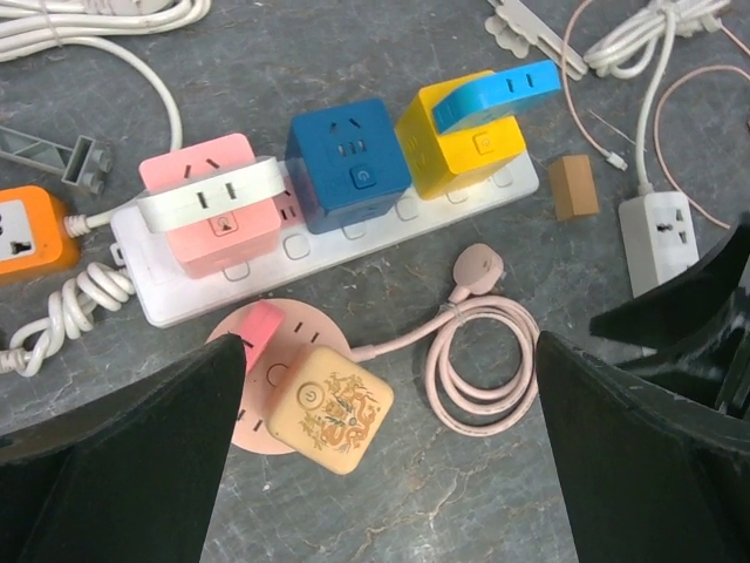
(1) from the fingertips to the white power strip, what's the x, y, z offset in meters? axes are x right, y forward, z up.
Solution: [-0.096, 0.179, 0.015]
